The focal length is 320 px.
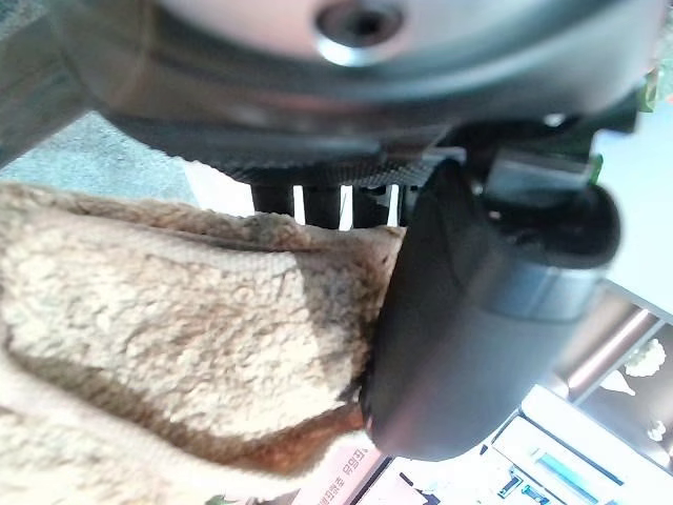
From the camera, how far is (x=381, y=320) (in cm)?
6.9

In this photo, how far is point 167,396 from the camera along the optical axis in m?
0.07

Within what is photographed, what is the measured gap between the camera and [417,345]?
2.49 inches

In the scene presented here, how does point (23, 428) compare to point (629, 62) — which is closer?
point (629, 62)

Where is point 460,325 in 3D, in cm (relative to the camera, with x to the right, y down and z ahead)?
(1.8, 1.0, 5.5)

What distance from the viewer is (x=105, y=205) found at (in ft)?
0.24

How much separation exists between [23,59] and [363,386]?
254 mm

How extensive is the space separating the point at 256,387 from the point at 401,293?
1.50 inches

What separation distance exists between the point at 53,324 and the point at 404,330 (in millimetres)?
74

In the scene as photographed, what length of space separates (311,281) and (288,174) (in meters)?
0.02

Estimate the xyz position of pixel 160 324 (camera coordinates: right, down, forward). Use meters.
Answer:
(-0.042, 0.013, 0.070)

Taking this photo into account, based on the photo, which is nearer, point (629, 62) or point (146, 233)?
point (629, 62)

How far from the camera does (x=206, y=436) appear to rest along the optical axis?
0.07 meters

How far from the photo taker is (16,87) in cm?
17.6

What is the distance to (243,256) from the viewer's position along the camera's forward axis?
68mm

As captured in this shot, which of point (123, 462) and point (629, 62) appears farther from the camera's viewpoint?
point (123, 462)

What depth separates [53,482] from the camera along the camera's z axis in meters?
0.07
